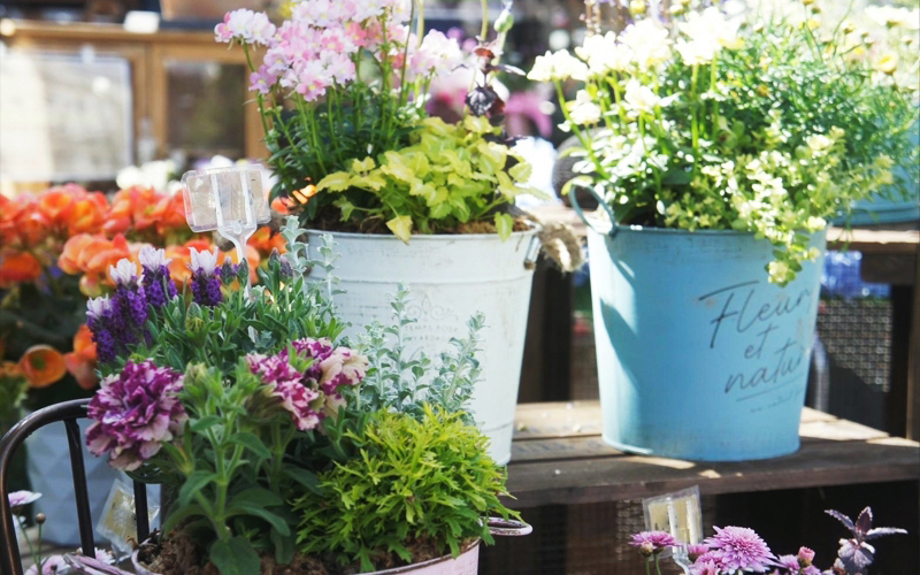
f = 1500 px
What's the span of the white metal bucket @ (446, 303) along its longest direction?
0.24 m
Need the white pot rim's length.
0.23 m
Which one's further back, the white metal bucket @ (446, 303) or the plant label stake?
the white metal bucket
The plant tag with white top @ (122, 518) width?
0.05 m
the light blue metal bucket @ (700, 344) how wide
0.28 m
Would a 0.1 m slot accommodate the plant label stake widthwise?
yes
